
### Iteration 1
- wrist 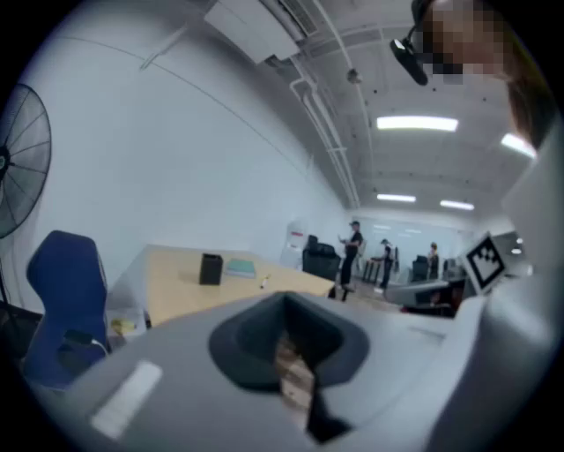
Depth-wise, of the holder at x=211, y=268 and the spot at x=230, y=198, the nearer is the holder at x=211, y=268.
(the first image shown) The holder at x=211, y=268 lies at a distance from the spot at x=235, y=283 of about 0.15 metres.

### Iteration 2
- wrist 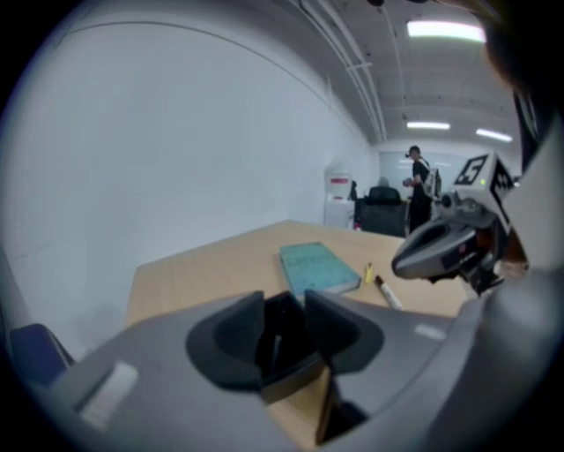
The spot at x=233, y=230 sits 0.73 metres from the camera.
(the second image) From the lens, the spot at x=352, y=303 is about 0.06 metres away.
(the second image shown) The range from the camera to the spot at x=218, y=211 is 0.66 metres.
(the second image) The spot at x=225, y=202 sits 0.67 metres from the camera.
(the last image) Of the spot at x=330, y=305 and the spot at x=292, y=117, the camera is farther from the spot at x=292, y=117.
